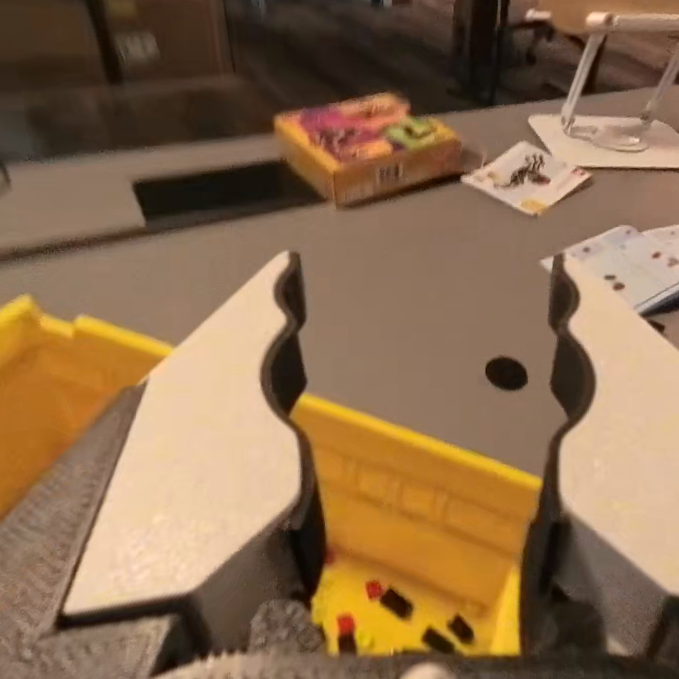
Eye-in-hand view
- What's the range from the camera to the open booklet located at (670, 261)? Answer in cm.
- roughly 49.0 cm
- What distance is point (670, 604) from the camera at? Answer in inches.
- roughly 2.3 in
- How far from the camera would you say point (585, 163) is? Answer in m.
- roughly 0.668 m
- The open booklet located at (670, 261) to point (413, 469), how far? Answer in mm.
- roughly 387 mm
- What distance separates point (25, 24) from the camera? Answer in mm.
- roughly 2491 mm
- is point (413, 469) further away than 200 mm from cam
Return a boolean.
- true
